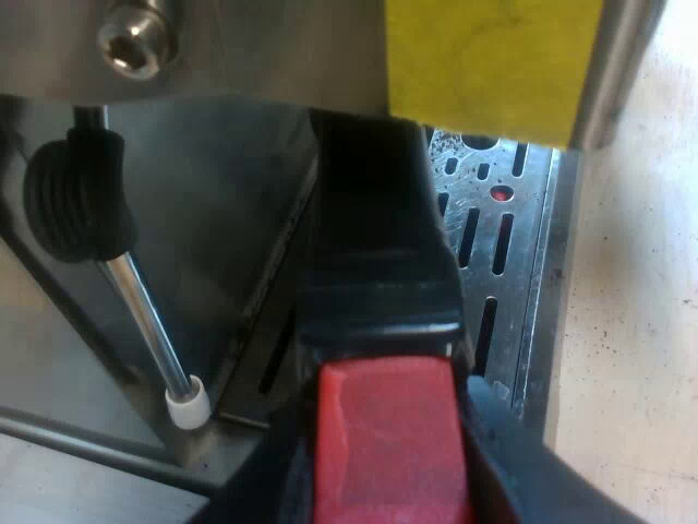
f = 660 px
The point at 247,503 lies at roughly 79 mm from the camera.
The distance between the lens and the point at 450,489 is 88 mm.
The estimated depth of the point at 422,376 from the camera is 97 mm.
Of the point at 565,368 and the point at 449,424, the camera is farther from the point at 565,368.
Of the point at 158,365 and the point at 375,31, the more distant from the viewpoint is the point at 158,365.
From the point at 375,31 to the point at 422,376 it is 48 mm.
